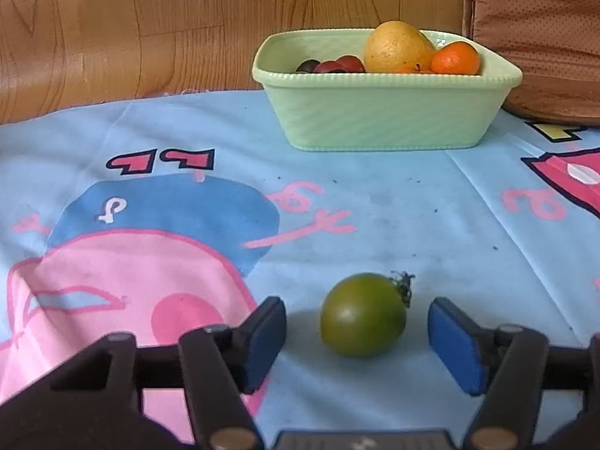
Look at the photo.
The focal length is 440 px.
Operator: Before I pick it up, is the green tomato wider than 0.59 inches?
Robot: yes
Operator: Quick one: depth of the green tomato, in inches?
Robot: Roughly 5.4 inches.
